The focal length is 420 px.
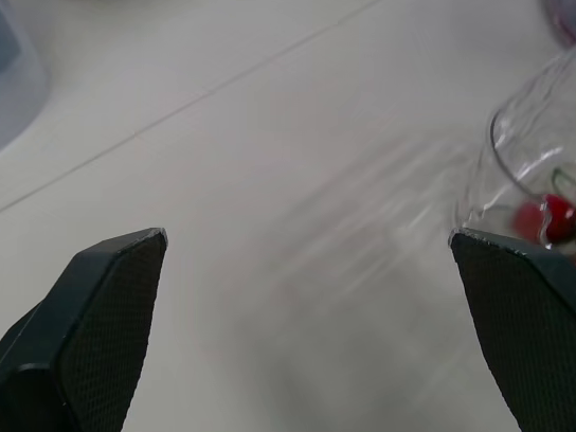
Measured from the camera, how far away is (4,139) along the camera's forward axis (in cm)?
28.0

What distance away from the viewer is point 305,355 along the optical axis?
201 millimetres

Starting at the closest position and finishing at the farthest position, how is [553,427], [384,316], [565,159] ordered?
[553,427]
[384,316]
[565,159]

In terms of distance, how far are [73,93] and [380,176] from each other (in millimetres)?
242

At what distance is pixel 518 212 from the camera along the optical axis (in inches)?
9.43

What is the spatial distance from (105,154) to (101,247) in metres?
0.22

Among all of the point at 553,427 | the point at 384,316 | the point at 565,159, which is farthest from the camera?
the point at 565,159

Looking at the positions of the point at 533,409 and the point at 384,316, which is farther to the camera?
the point at 384,316

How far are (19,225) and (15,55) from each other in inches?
4.76

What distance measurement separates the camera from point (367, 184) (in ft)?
0.85

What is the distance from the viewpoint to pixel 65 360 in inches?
2.17

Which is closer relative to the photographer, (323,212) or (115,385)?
(115,385)

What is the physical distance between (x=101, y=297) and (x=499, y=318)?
0.242 ft

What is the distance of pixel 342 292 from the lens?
0.22 meters

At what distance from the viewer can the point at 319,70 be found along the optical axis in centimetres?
32.7

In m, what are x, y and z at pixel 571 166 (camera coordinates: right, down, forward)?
(0.180, -0.032, 0.269)

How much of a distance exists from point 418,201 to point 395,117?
3.00 inches

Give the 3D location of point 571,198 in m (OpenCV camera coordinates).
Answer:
(0.172, -0.011, 0.256)

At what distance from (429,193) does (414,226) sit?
0.086ft

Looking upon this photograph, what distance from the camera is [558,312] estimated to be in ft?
0.22

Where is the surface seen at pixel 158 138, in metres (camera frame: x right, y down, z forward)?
(-0.090, -0.055, 0.285)

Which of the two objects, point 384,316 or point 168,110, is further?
point 168,110

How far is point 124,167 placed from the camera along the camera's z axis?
0.27m
